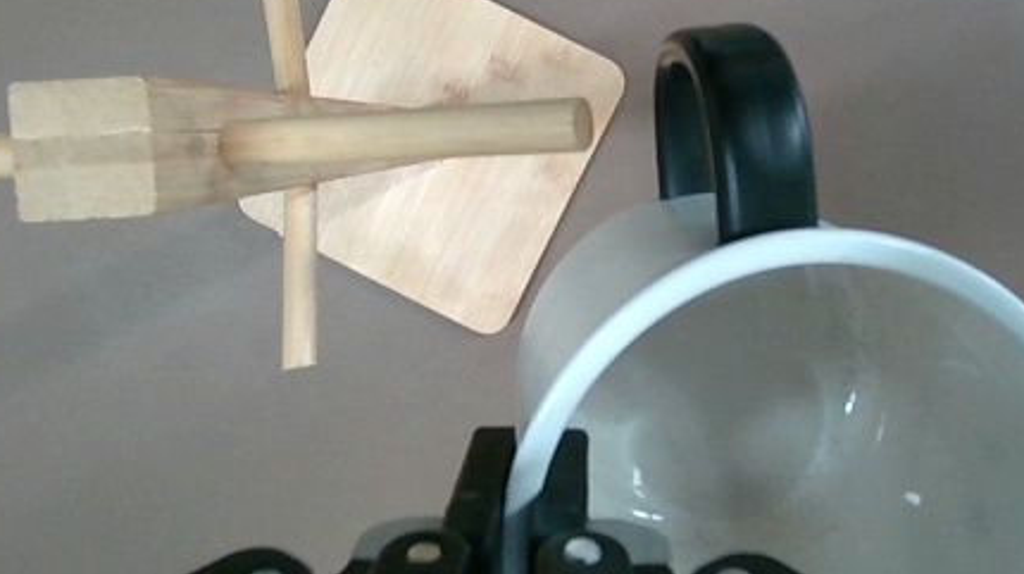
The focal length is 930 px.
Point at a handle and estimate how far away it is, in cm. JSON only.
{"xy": [732, 120], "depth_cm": 14.4}
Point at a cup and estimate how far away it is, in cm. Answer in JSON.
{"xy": [827, 398], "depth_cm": 21.4}
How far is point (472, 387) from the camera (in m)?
0.505
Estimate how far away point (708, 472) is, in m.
0.221
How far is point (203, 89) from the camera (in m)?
0.187
